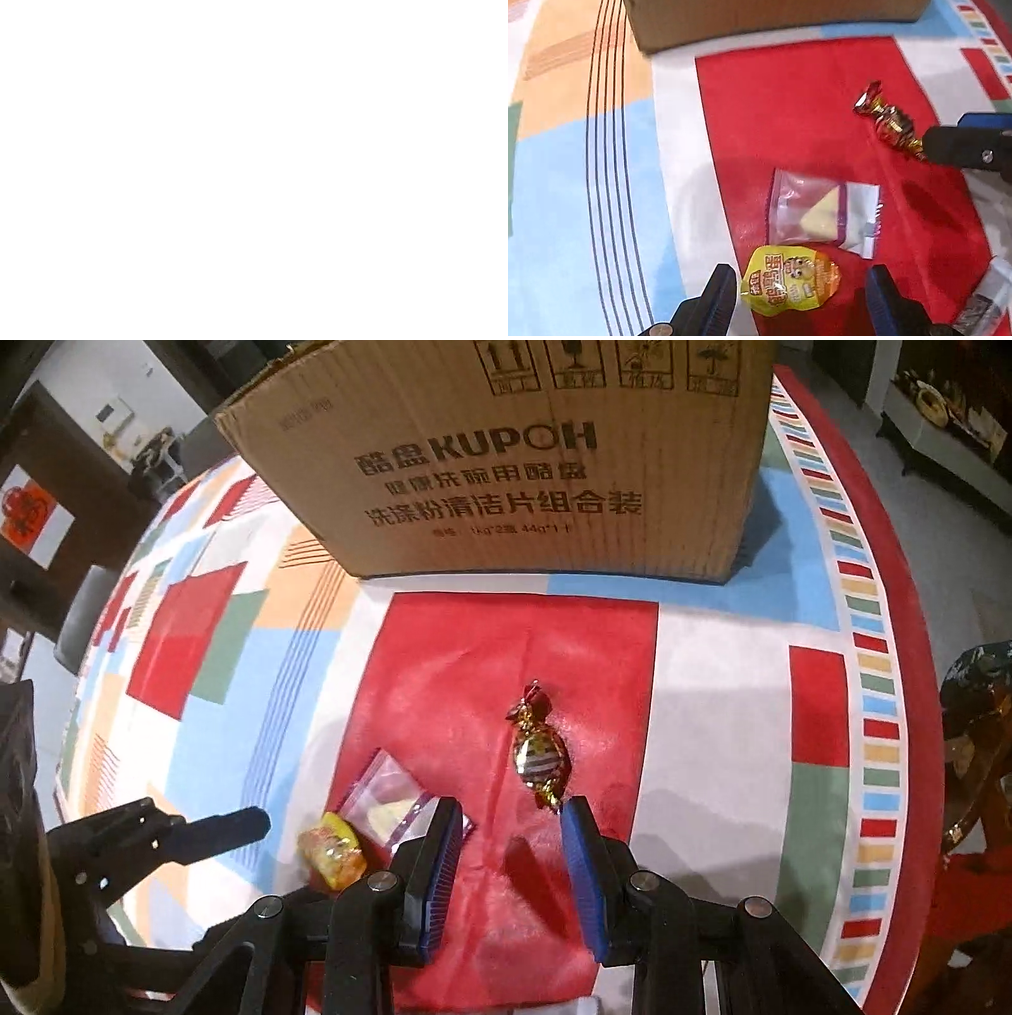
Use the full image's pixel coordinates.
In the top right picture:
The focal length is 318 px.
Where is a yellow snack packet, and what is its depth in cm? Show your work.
Pixel: (790, 285)
Edges: (790, 310), (791, 246)
Span in the image = √((791 − 790)² + (310 − 246)²) = 64 px
Physical span ≈ 3.1 cm
Depth = focal length × physical span ÷ span in the image = 318 × 3.1 ÷ 64 = 15.4 cm
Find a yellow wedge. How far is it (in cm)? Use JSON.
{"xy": [811, 212], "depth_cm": 16.7}
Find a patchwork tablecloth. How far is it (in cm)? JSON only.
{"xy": [545, 202], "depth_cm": 15.0}
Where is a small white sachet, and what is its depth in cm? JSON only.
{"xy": [866, 222], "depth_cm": 17.6}
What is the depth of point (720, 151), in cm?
17.9
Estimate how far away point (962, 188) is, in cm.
19.9
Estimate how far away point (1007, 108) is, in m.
0.24
